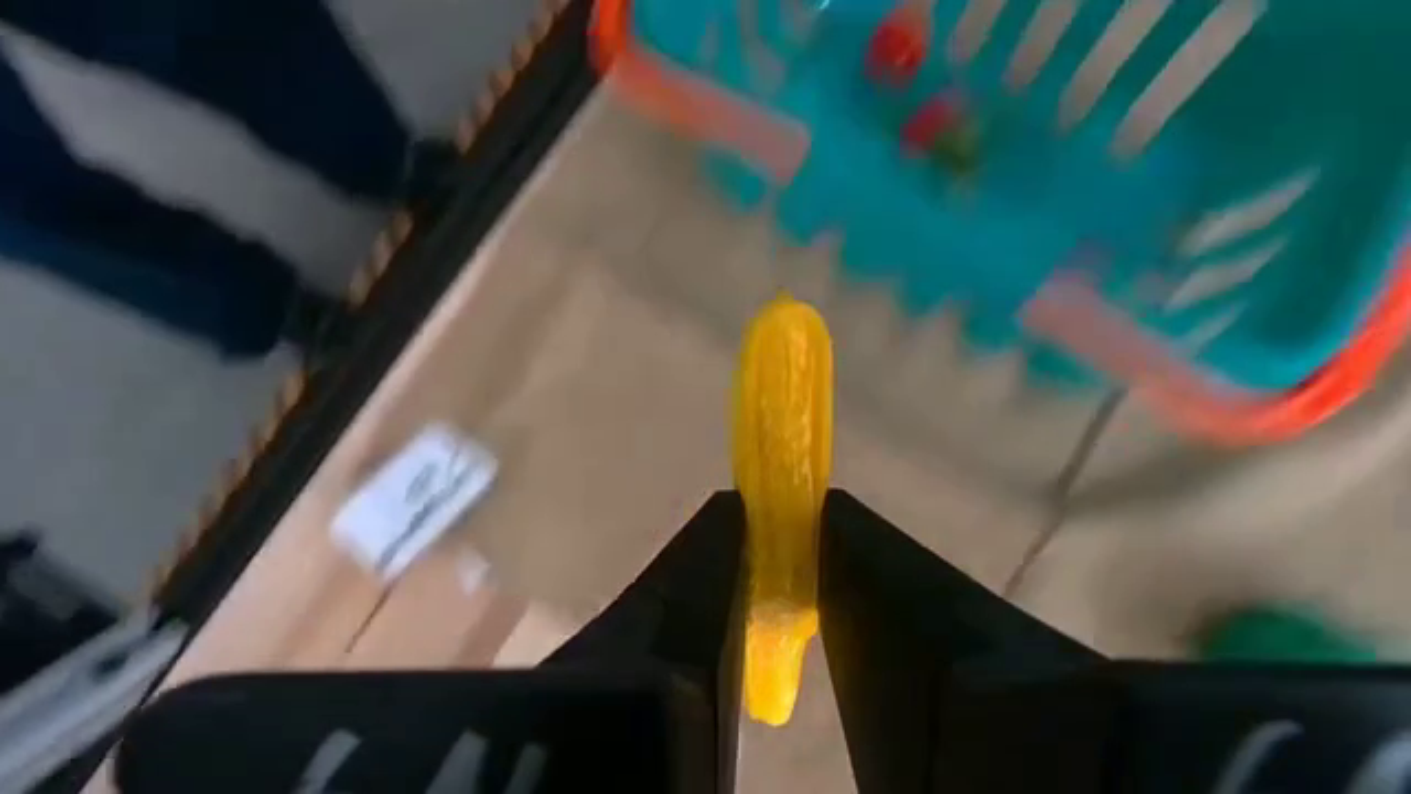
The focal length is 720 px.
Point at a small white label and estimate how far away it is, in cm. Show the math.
Position in the image: (424, 488)
Endpoints: (355, 557), (470, 442)
Size in the image = √((470 - 355)² + (557 - 442)²) = 163 px
Real size ≈ 5.6 cm
Depth = focal length · real size / size in the image = 720 · 5.6 / 163 = 24.7 cm
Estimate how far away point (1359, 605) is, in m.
0.252
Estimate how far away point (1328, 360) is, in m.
0.179
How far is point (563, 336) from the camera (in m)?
0.272
